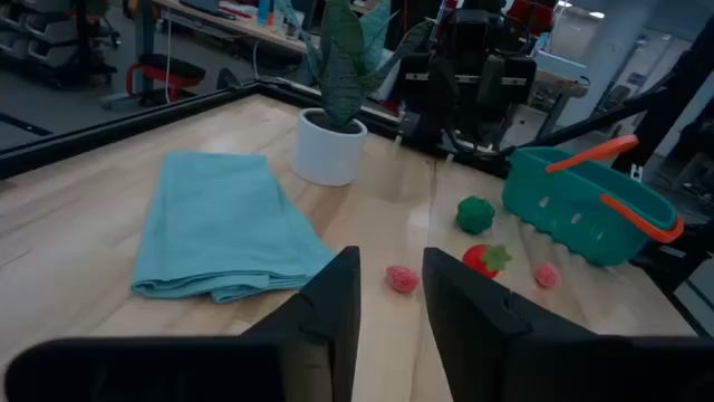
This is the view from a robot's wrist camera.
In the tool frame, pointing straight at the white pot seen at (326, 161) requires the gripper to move down.
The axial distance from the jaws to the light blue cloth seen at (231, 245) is 18.3cm.
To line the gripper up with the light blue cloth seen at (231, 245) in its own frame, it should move 12.1cm to the left and 8.3cm down.
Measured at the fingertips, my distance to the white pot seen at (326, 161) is 36.6cm.
